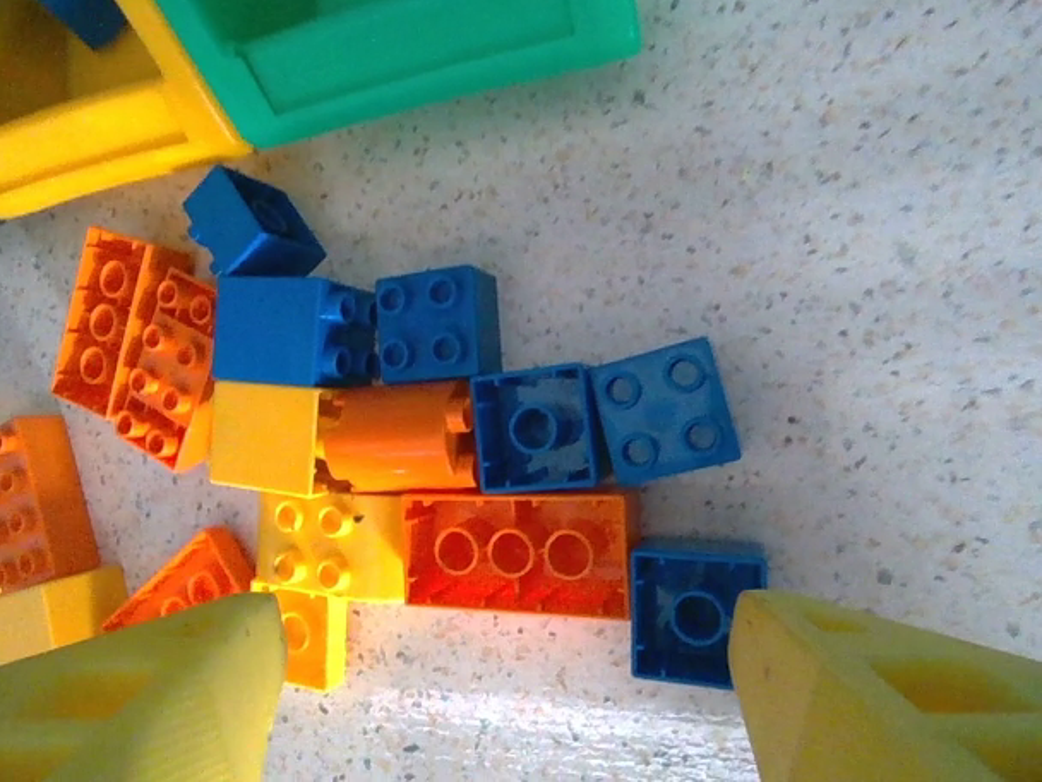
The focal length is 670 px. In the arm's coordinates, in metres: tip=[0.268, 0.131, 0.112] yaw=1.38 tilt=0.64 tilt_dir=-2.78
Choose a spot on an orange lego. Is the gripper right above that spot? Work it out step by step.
Orange lego: pixel (38, 534)
Going straight down, the gripper lands at: (623, 534)
Error right in the image ≈ -0.219 m
Error up in the image ≈ -0.012 m
Image right, in the arm's axes = (cos(yaw), sin(yaw)) = (cos(1.38), sin(1.38)) = (0.190, 0.982)
Image up, in the arm's axes = (-sin(yaw), cos(yaw)) = (-0.982, 0.190)
Move = error right × image right + error up × image up = -0.219 × (0.190, 0.982) + (-0.012) × (-0.982, 0.190) = (-0.030, -0.217) m
New position = tip + move = (0.268, 0.131) + (-0.030, -0.217) = (0.238, -0.086) m
Distance to move = √((-0.030)² + (-0.217)²) = 0.219 m
Lined up (within 0.02 m)? 0.219 ≥ 0.02, so no
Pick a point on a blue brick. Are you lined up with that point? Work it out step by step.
Blue brick: pixel (667, 422)
Going straight down, the gripper lands at: (623, 534)
Error right in the image ≈ 0.012 m
Error up in the image ≈ 0.029 m
Image right, in the arm's axes = (cos(yaw), sin(yaw)) = (cos(1.38), sin(1.38)) = (0.190, 0.982)
Image up, in the arm's axes = (-sin(yaw), cos(yaw)) = (-0.982, 0.190)
Move = error right × image right + error up × image up = 0.012 × (0.190, 0.982) + 0.029 × (-0.982, 0.190) = (-0.026, 0.017) m
New position = tip + move = (0.268, 0.131) + (-0.026, 0.017) = (0.242, 0.148) m
Distance to move = √((-0.026)² + 0.017²) = 0.031 m
Lined up (within 0.02 m)? 0.031 ≥ 0.02, so no
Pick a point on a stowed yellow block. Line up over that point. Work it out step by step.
Stowed yellow block: pixel (35, 619)
Going straight down, the gripper lands at: (623, 534)
Error right in the image ≈ -0.203 m
Error up in the image ≈ -0.038 m
Image right, in the arm's axes = (cos(yaw), sin(yaw)) = (cos(1.38), sin(1.38)) = (0.190, 0.982)
Image up, in the arm's axes = (-sin(yaw), cos(yaw)) = (-0.982, 0.190)
Move = error right × image right + error up × image up = -0.203 × (0.190, 0.982) + (-0.038) × (-0.982, 0.190) = (-0.001, -0.207) m
New position = tip + move = (0.268, 0.131) + (-0.001, -0.207) = (0.267, -0.076) m
Distance to move = √((-0.001)² + (-0.207)²) = 0.207 m
Lined up to begin with (within 0.02 m)? 0.207 ≥ 0.02, so no
